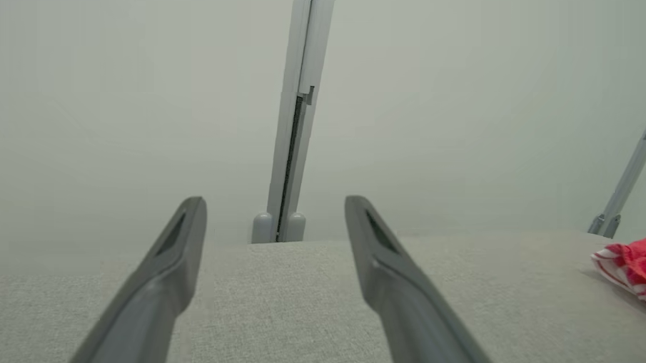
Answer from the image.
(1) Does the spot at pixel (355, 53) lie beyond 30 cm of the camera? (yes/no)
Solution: Yes
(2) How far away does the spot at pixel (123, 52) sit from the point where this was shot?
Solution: 49.0 cm
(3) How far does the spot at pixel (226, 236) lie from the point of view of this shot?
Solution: 68.5 cm
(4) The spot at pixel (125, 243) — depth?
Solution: 60.4 cm
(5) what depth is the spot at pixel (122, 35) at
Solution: 48.0 cm
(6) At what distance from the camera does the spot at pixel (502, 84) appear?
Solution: 77.2 cm
